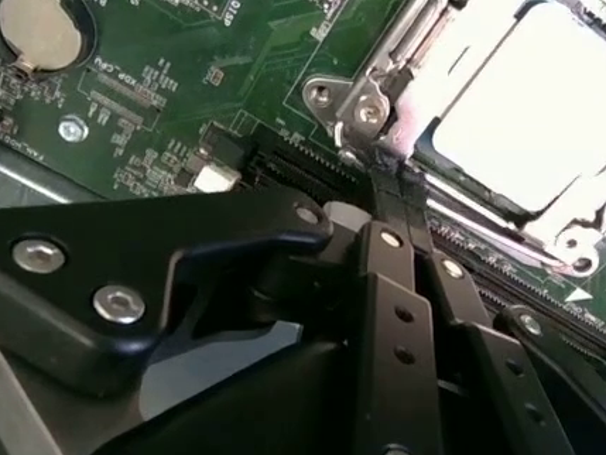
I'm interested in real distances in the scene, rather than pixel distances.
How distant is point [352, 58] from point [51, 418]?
Approximately 10.7 cm.
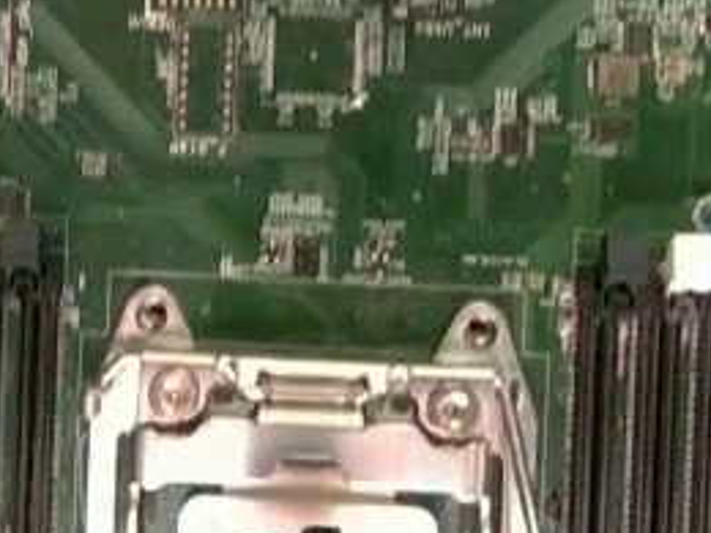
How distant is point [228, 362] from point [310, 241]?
Approximately 2.5 cm.
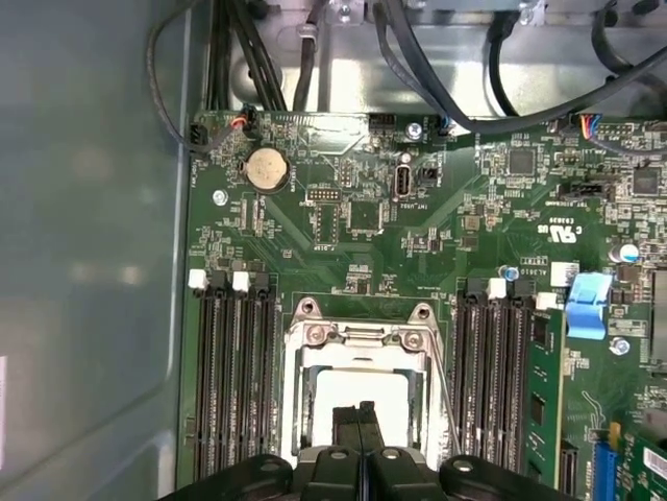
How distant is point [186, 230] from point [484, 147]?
Approximately 15.3 cm.
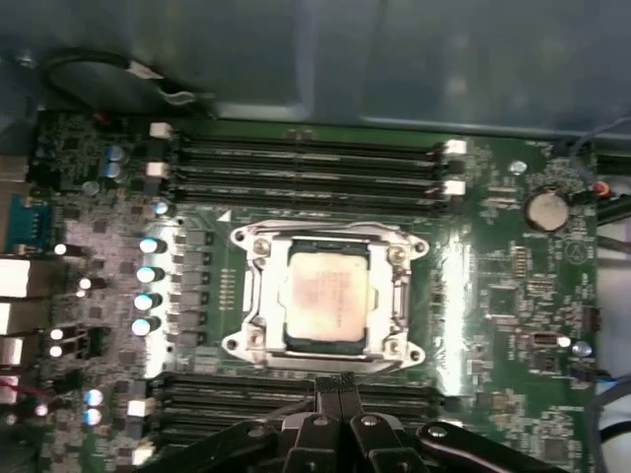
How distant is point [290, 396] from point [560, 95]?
Approximately 18.5 cm.
